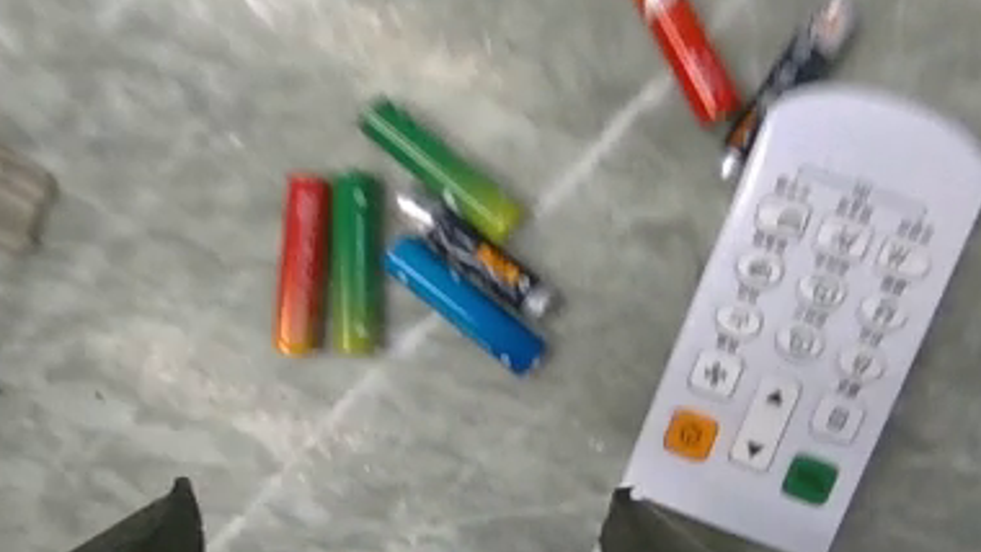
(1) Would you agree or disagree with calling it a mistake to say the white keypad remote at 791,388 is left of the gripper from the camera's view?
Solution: agree
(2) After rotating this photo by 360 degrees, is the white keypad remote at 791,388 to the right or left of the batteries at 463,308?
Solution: right
